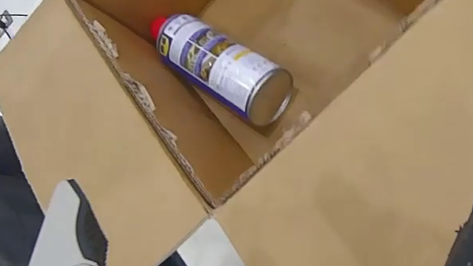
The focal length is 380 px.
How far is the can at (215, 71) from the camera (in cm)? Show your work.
True size ≈ 5.8 cm
Endpoints: (204, 90), (234, 43)
Apparent size = √((234 - 204)² + (90 - 43)²) = 56 px
Depth = focal length × true size / apparent size = 380 × 5.8 / 56 = 39.4 cm
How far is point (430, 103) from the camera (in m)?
0.203
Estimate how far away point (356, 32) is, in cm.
39.6
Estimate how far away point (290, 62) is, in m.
0.423
